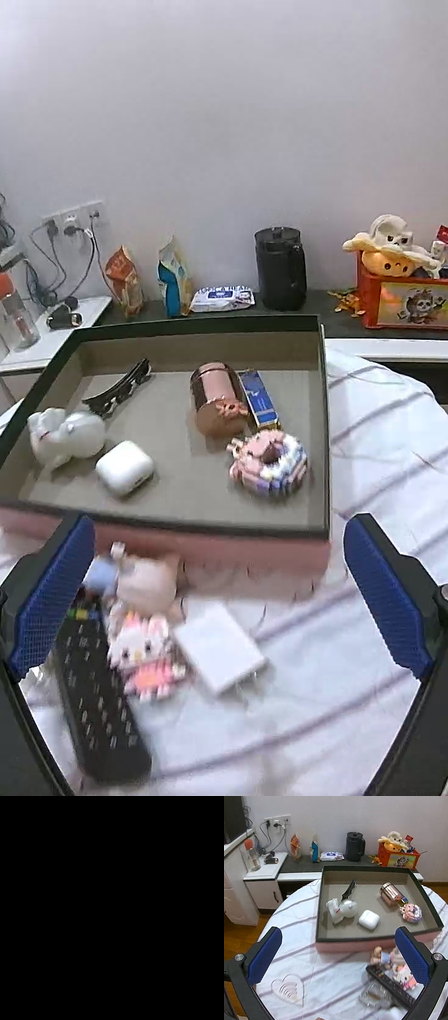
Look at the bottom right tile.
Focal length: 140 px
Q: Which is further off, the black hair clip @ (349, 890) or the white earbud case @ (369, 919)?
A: black hair clip
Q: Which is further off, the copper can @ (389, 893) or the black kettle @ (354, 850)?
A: black kettle
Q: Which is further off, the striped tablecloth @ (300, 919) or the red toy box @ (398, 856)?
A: red toy box
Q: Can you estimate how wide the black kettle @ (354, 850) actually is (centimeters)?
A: 15.6
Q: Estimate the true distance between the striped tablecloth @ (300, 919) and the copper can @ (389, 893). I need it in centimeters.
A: 23.4
